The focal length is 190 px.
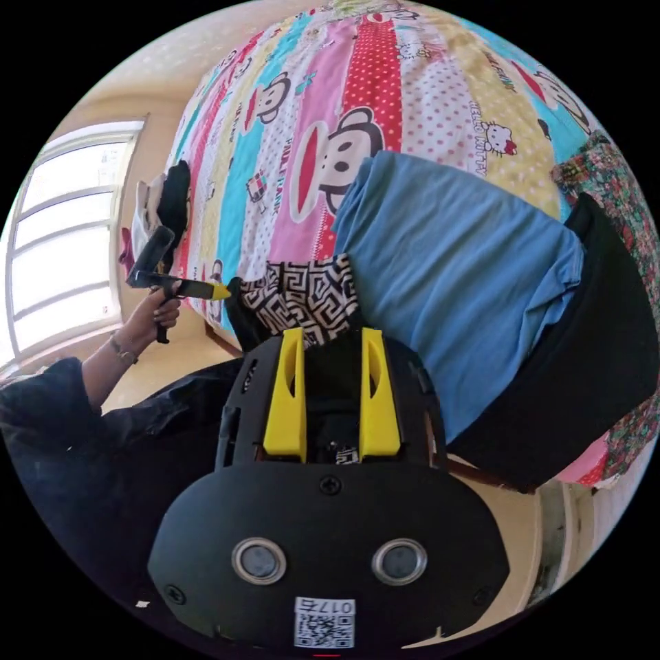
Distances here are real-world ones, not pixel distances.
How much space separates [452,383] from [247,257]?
1.344ft

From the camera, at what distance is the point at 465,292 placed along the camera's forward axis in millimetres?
167

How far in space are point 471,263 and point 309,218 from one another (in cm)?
23.0

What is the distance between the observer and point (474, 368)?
17.3cm

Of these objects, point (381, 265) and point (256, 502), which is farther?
point (381, 265)

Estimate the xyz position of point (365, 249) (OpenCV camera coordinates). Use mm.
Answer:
(42, -104, 214)

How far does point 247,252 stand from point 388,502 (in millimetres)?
425

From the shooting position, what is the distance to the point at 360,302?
23.3 centimetres

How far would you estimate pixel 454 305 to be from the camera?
175mm

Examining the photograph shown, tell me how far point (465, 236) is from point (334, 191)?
0.185 meters

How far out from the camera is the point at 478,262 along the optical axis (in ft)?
0.499

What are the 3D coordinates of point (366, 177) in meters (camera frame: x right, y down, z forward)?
(0.043, -0.191, 0.181)

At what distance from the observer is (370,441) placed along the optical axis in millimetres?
62

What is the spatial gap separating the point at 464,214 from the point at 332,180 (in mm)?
185

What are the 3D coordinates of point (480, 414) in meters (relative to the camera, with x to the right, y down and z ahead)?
(0.169, 0.087, 0.166)

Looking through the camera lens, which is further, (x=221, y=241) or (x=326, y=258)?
(x=221, y=241)

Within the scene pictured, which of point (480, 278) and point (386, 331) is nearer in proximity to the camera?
point (480, 278)

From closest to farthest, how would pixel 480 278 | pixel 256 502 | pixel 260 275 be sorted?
pixel 256 502, pixel 480 278, pixel 260 275

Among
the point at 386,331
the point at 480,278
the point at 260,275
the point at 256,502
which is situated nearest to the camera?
the point at 256,502

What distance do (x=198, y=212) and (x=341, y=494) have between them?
2.304 feet

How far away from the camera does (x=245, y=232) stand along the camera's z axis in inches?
13.59

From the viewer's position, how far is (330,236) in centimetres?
24.8

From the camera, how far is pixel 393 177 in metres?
0.169
